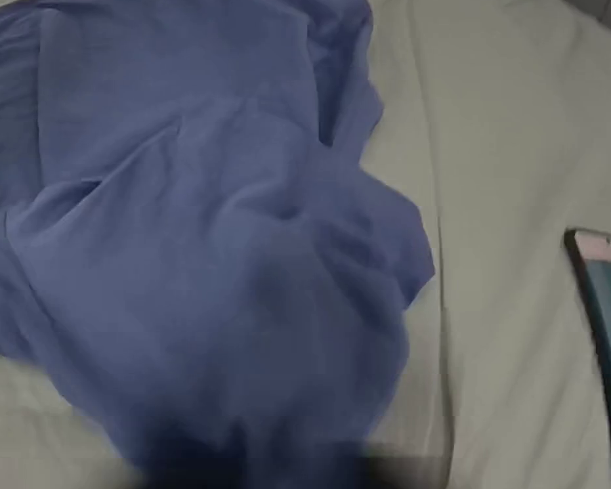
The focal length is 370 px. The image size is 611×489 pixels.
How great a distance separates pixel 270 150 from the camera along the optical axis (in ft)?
0.601

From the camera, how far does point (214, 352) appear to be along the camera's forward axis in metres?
0.131

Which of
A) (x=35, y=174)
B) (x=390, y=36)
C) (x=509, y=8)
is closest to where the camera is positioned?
(x=35, y=174)

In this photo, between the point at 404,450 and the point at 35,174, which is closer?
the point at 404,450

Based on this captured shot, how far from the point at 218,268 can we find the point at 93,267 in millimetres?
55

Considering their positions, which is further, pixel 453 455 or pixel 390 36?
pixel 390 36

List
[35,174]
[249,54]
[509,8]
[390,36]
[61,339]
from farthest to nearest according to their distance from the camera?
[509,8] > [390,36] > [249,54] > [35,174] > [61,339]

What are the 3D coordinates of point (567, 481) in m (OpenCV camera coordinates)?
(0.128, 0.105, 0.124)

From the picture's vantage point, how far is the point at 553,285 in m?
0.185

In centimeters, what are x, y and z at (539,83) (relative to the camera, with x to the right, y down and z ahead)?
(23.9, -16.9, 31.4)

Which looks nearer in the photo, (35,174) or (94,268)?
(94,268)

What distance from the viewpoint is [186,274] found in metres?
0.145

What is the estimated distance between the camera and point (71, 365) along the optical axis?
122 millimetres

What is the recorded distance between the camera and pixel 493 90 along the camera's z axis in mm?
288

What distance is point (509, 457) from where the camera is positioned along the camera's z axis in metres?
0.130

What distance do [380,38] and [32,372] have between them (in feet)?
1.195

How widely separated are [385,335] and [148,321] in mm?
94

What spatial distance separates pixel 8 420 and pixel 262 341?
12.1 centimetres

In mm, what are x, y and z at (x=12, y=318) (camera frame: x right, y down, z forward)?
(-129, 29, 128)

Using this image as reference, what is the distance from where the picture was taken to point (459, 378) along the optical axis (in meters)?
0.149

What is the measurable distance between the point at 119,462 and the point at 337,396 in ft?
0.286

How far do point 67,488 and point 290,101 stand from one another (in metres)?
0.232

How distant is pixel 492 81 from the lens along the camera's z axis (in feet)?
0.975
